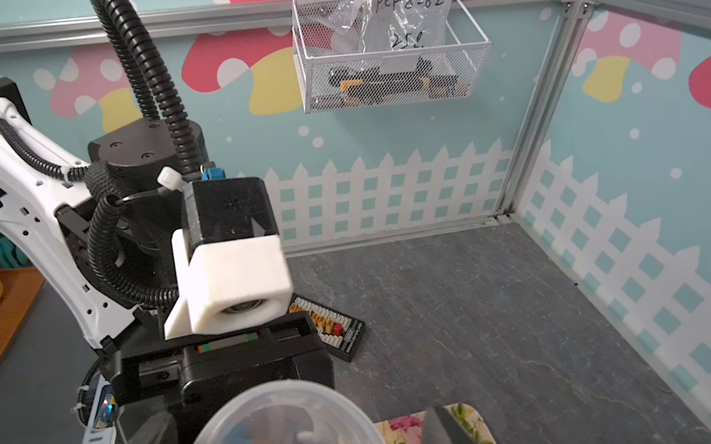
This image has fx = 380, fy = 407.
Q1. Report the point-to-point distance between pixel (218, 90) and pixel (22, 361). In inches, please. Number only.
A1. 20.8

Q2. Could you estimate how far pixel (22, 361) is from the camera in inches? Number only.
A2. 20.8

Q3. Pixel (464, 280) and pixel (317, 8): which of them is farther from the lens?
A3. pixel (464, 280)

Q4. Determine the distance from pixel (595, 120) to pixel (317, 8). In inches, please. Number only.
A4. 20.2

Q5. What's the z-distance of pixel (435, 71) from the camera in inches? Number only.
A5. 21.3

